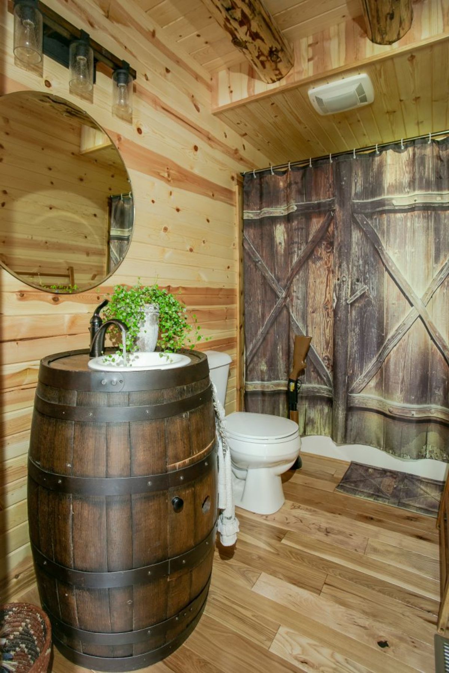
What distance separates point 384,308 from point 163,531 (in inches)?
71.3

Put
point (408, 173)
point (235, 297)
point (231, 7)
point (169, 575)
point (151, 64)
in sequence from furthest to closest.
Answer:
point (235, 297)
point (408, 173)
point (151, 64)
point (231, 7)
point (169, 575)

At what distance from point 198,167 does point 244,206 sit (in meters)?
0.57

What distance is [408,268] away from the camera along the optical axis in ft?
7.13

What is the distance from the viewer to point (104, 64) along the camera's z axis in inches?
60.8

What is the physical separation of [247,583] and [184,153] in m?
2.08

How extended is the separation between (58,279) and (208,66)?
1613 mm

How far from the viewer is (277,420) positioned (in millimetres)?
2006

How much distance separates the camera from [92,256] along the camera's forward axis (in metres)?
1.55

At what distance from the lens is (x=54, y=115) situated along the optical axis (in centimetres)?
137

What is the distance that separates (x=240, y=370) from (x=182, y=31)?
2.00 metres

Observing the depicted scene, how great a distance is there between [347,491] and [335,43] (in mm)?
2365

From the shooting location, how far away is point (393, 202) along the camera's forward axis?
219cm

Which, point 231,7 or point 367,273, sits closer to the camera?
point 231,7

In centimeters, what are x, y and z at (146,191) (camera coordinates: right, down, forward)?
(-38, -71, 180)

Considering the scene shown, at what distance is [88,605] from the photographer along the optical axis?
1022 mm

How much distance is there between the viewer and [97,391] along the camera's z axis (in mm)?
996

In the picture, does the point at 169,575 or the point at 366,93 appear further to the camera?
the point at 366,93

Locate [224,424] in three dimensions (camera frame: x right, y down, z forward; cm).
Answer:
(0, 34, 142)

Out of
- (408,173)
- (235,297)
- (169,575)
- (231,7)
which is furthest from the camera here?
(235,297)

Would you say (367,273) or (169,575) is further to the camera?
(367,273)

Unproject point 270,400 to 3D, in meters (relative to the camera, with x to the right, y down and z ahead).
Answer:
(0.33, 0.45, 2.62)

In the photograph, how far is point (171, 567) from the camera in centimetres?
106
